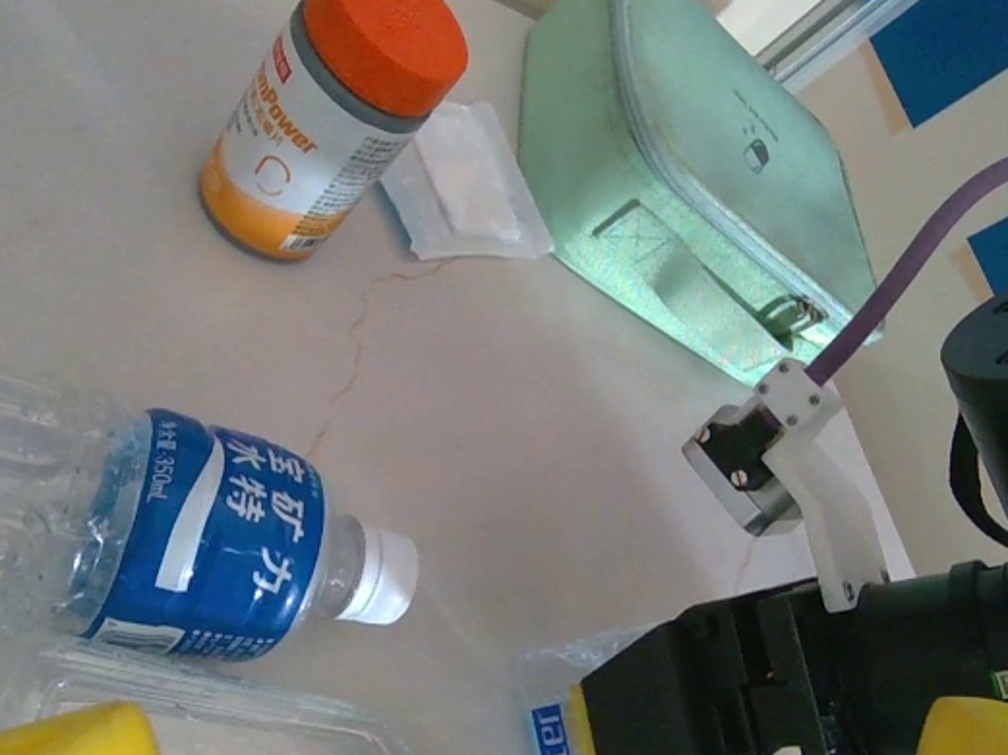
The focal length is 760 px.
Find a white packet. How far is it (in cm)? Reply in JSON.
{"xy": [455, 186], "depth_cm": 39.3}
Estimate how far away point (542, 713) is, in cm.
30.0
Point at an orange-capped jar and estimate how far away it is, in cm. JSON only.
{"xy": [360, 66], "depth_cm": 22.9}
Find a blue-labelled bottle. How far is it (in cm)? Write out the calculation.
Position in the image: (155, 531)
Edge pixels: (119, 643), (172, 413)
Size in the image = √((172 - 119)² + (643 - 413)²) = 236 px
Real size ≈ 5.8 cm
Distance = focal length · real size / size in the image = 760 · 5.8 / 236 = 18.7 cm
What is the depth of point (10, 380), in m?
0.223
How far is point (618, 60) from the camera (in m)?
0.399
